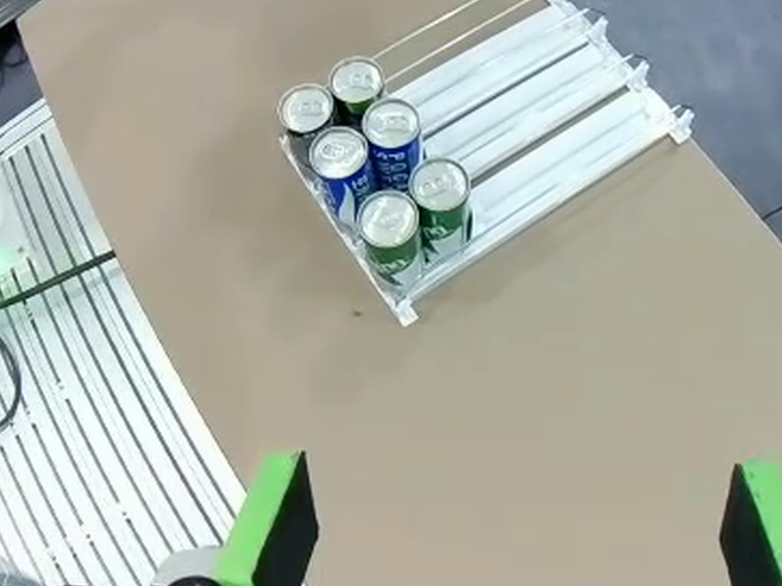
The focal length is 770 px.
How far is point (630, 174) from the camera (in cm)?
82.1
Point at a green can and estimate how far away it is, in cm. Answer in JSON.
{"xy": [437, 187], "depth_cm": 65.3}
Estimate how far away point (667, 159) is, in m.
0.830
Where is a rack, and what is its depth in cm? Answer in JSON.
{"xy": [542, 110], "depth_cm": 83.9}
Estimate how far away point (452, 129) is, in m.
0.827
